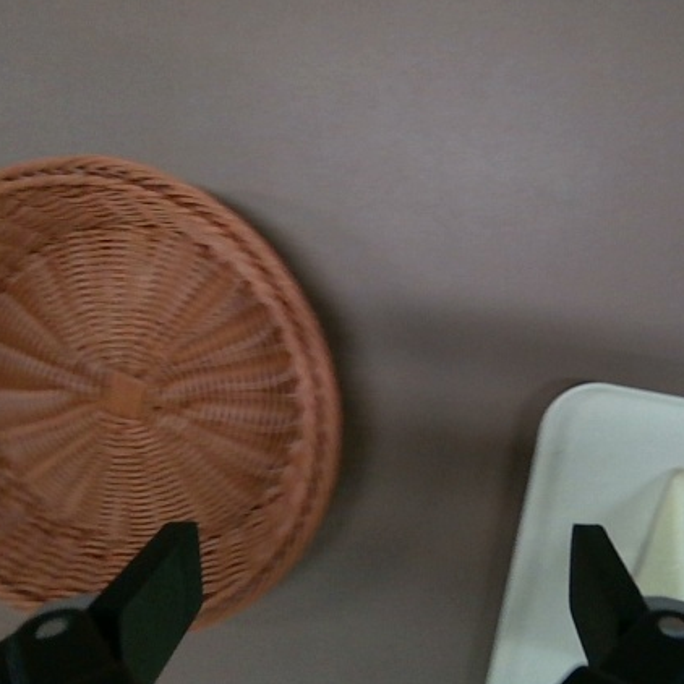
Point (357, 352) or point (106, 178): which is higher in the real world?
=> point (106, 178)
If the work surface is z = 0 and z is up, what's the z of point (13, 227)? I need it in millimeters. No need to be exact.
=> 33 mm
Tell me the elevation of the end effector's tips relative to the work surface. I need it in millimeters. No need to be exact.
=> 240 mm
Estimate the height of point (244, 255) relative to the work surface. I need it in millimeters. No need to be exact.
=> 61 mm
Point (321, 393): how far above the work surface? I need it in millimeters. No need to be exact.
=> 59 mm
